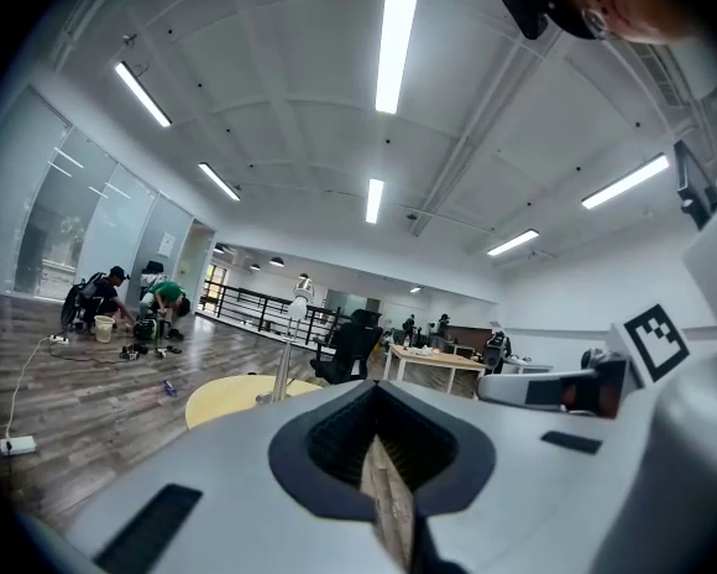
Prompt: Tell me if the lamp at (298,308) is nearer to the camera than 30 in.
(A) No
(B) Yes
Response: B

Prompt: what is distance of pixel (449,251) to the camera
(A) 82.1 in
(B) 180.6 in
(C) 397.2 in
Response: B

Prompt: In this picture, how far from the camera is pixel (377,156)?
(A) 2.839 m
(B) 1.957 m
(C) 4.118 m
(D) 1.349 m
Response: A

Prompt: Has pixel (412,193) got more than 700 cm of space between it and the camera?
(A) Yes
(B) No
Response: B

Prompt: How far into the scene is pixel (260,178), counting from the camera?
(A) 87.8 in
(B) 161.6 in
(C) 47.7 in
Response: B

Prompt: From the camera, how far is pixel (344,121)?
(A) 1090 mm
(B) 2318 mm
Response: B

